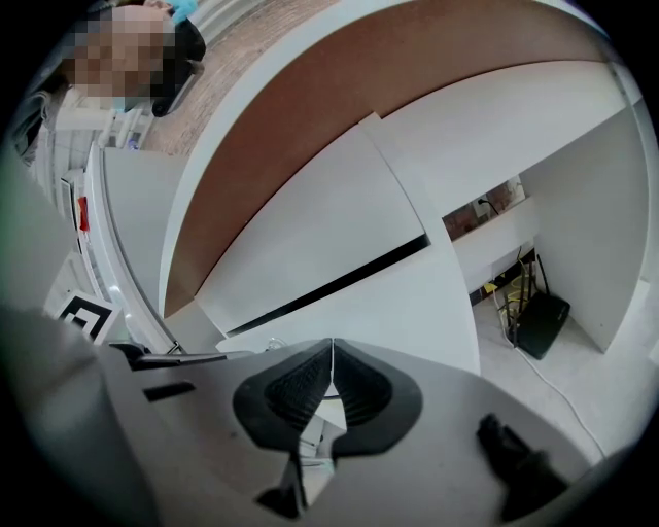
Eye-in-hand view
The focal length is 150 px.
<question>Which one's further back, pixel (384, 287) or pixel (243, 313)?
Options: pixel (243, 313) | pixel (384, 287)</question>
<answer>pixel (243, 313)</answer>
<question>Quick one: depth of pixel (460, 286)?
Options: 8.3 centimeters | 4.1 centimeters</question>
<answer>8.3 centimeters</answer>
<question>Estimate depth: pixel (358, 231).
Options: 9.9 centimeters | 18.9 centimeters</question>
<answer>9.9 centimeters</answer>
